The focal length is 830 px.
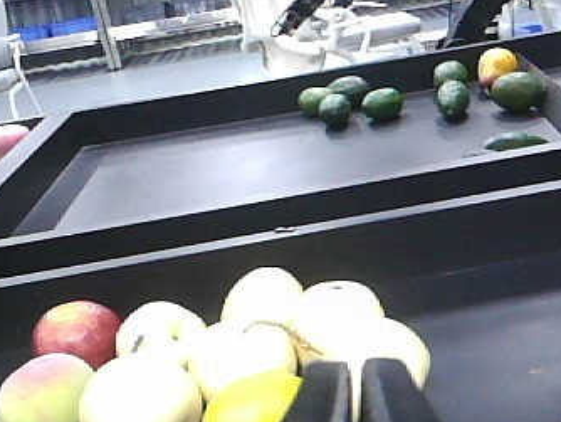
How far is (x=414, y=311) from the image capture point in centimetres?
78.4

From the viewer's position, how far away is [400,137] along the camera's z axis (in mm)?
1342

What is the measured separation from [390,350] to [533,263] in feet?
0.987

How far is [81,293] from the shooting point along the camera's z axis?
2.786ft

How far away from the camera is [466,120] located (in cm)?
136.6

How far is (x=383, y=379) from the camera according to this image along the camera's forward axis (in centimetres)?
10.9

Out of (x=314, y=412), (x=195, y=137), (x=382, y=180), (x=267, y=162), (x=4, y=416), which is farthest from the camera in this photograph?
(x=195, y=137)

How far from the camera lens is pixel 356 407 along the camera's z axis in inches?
4.11

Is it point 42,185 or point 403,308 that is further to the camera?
point 42,185

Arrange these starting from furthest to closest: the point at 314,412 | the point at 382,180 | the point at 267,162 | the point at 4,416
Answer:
1. the point at 267,162
2. the point at 382,180
3. the point at 4,416
4. the point at 314,412

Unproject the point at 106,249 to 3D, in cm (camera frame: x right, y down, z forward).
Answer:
(-19.3, 4.4, 94.7)

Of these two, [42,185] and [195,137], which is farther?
[195,137]

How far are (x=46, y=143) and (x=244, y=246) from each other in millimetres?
706

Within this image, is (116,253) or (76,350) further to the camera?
(116,253)

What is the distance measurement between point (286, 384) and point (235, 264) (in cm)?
25.6

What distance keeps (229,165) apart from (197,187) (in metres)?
0.108

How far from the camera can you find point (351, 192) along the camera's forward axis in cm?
93.5

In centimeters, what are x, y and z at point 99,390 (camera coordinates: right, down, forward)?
(-13.0, 13.1, 61.7)

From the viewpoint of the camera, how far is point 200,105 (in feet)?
5.349

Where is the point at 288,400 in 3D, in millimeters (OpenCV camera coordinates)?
(5, 134, 587)

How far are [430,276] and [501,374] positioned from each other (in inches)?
8.02

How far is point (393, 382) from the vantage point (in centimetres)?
10.9

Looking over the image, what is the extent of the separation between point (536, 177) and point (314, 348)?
410 mm
